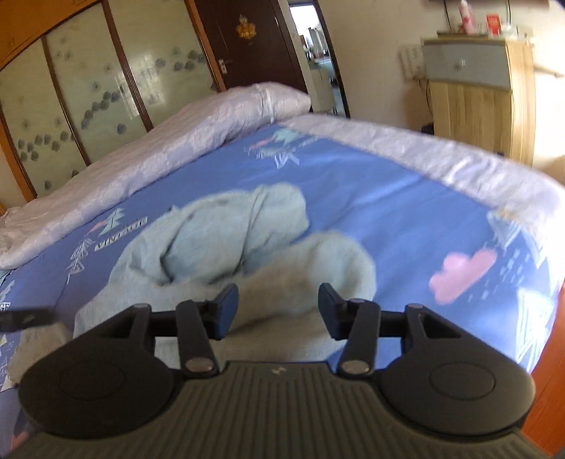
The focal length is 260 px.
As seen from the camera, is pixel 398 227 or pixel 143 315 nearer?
pixel 143 315

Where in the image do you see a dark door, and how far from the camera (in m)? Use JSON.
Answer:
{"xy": [247, 38], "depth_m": 1.981}

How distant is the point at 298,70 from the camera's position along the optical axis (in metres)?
2.351

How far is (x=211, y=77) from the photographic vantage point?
72.94 inches

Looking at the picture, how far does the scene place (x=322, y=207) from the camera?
1.165 feet

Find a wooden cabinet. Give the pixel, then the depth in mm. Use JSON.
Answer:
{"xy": [476, 99], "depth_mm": 625}

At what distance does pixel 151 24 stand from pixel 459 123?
7.179ft

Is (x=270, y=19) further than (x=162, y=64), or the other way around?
(x=270, y=19)

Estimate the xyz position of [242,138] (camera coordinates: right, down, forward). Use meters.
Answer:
(-0.119, -0.296, 0.847)

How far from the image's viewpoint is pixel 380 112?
159.4cm

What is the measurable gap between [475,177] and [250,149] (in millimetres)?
569

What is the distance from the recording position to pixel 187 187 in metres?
0.626

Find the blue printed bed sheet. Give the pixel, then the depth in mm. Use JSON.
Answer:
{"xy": [388, 197], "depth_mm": 320}

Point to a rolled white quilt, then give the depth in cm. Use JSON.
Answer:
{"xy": [159, 155], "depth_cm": 76.9}

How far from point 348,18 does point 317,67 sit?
47.01 inches

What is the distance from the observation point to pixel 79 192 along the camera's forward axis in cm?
85.0

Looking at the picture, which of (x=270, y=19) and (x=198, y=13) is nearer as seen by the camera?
(x=198, y=13)

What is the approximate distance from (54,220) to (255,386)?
3.464ft

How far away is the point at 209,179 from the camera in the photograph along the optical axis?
61.7 cm

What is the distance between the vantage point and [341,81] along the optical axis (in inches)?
70.98

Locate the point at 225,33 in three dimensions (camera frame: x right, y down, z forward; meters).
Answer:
(-0.467, -1.739, 1.869)

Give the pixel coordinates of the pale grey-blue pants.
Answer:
(226,240)
